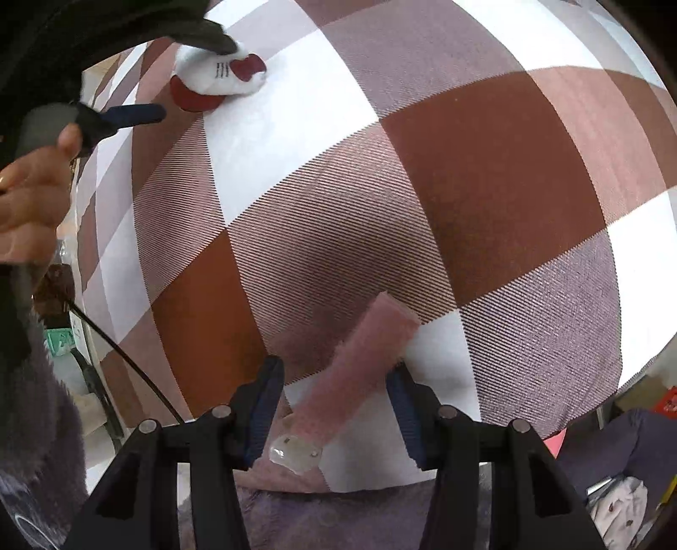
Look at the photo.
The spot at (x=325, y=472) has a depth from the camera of fourteen centimetres.
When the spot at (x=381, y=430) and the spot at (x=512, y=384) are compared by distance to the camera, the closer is the spot at (x=512, y=384).
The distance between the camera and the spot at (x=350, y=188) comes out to twelve centimetres.
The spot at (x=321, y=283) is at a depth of thirteen centimetres.
